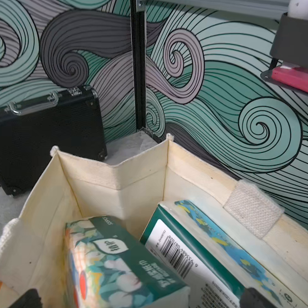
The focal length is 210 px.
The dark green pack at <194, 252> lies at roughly 0.173 m from the camera.
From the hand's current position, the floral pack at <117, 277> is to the left.
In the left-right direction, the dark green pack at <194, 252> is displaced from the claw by 0.046 m right.
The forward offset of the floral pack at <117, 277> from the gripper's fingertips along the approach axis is 0.038 m.
